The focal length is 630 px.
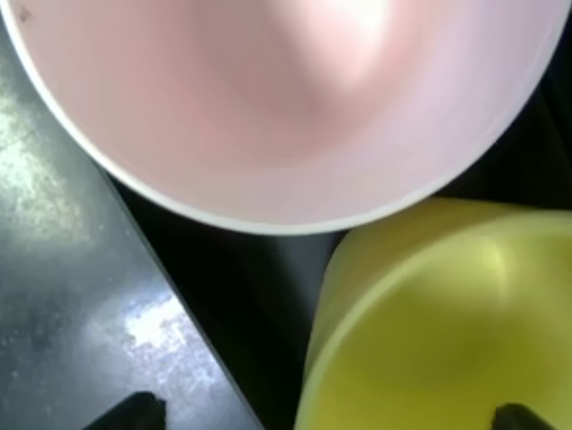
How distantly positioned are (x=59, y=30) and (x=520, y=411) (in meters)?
0.085

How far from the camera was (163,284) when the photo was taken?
0.592 feet

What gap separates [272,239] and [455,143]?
92 mm

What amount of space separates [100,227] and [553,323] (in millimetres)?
119

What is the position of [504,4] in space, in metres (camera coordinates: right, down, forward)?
(0.033, -0.031, 0.095)

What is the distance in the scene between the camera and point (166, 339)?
0.183 m

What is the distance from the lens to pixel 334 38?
15.7 cm

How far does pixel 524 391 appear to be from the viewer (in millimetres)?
137

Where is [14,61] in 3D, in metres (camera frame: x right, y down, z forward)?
(-0.071, -0.040, 0.168)

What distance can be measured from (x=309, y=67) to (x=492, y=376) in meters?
0.086

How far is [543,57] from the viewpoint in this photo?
0.276 feet

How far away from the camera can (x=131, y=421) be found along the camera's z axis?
0.283 feet

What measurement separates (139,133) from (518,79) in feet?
0.179

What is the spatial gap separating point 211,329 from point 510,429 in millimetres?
105

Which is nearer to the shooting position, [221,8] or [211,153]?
[211,153]

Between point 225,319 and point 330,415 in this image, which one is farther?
point 225,319

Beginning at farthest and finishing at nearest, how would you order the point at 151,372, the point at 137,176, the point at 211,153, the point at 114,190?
the point at 151,372, the point at 114,190, the point at 211,153, the point at 137,176

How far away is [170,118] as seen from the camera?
111 mm

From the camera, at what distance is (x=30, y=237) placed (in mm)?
177

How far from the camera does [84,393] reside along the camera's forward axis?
0.186m

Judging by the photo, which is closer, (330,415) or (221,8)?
(330,415)

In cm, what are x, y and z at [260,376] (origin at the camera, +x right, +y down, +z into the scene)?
(-0.7, 4.7, 18.2)

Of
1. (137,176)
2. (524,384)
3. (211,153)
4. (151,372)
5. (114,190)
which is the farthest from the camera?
(151,372)
